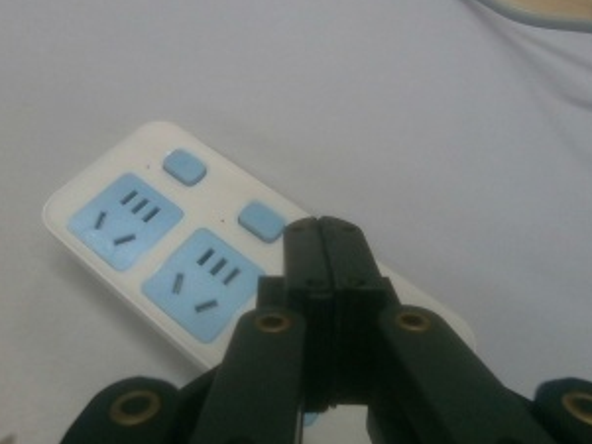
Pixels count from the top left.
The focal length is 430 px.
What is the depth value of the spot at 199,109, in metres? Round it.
0.23
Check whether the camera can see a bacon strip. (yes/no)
No.
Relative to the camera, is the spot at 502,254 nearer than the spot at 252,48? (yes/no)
Yes.
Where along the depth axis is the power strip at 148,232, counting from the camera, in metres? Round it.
0.16
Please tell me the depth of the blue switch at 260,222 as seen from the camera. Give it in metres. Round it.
0.17
